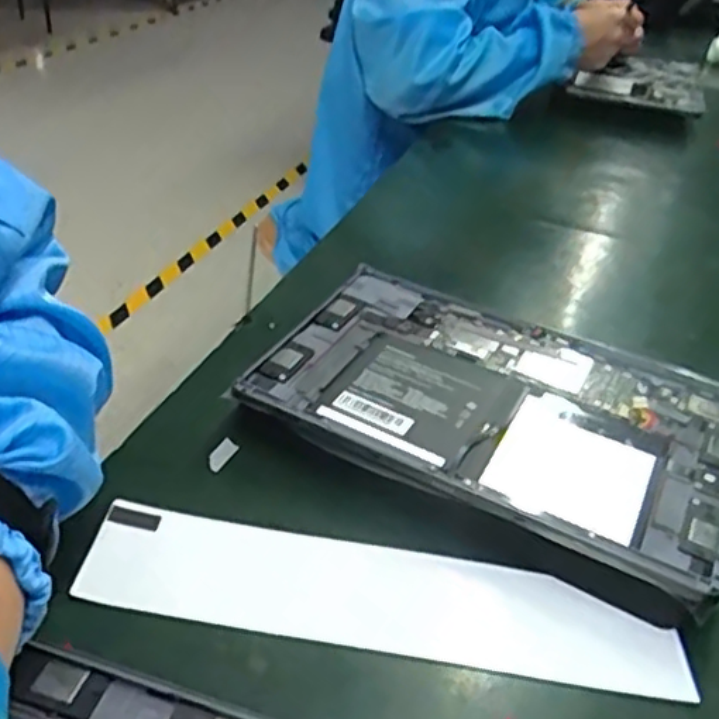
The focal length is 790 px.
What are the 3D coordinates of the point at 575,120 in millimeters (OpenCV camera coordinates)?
(265, -294, 979)

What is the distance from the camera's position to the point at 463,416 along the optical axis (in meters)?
0.435

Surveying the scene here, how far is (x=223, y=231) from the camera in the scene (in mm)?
2187

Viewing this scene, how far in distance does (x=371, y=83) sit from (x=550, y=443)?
636 millimetres

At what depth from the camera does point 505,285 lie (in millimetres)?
642

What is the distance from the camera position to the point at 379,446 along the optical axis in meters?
0.407

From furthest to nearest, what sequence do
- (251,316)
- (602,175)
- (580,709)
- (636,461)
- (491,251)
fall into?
1. (602,175)
2. (491,251)
3. (251,316)
4. (636,461)
5. (580,709)

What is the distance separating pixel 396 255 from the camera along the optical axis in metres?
0.702

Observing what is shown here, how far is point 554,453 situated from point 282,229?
924 millimetres

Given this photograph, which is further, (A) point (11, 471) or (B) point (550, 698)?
(B) point (550, 698)

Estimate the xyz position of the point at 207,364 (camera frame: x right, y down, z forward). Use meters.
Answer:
(-0.098, 0.003, 0.507)

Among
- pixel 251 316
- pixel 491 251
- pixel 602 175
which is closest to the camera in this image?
pixel 251 316

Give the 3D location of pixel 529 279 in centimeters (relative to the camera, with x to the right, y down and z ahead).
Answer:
(13.5, -6.4, 63.6)

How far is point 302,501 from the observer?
40.7cm

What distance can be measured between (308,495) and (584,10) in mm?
849

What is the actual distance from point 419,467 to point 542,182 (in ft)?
1.870

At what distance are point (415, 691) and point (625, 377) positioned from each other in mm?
244

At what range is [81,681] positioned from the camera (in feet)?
0.956

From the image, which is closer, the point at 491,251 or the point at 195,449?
the point at 195,449

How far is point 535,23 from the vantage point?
0.926 m

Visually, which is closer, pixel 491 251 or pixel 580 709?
pixel 580 709

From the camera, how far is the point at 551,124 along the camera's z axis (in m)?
0.970

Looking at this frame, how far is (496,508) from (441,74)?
0.640 meters
